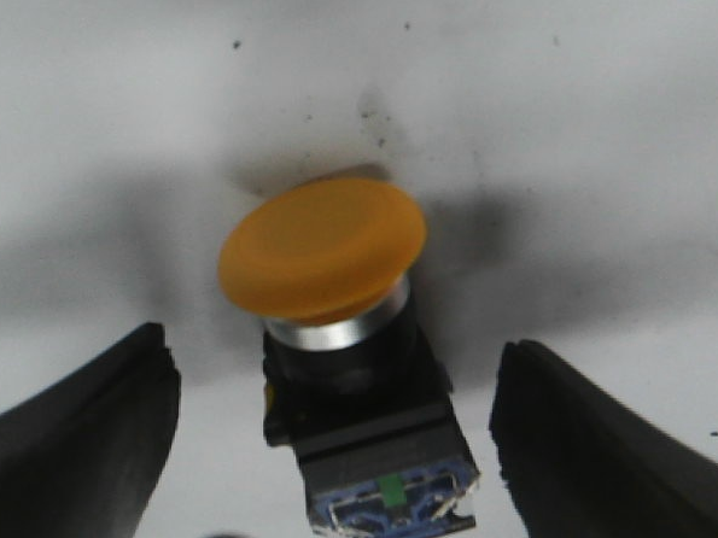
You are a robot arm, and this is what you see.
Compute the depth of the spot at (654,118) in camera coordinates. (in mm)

124mm

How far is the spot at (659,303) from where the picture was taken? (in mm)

147mm

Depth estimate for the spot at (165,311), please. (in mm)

129mm

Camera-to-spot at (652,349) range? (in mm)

153mm

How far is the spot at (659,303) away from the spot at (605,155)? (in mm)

44mm

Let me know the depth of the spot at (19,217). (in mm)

116mm

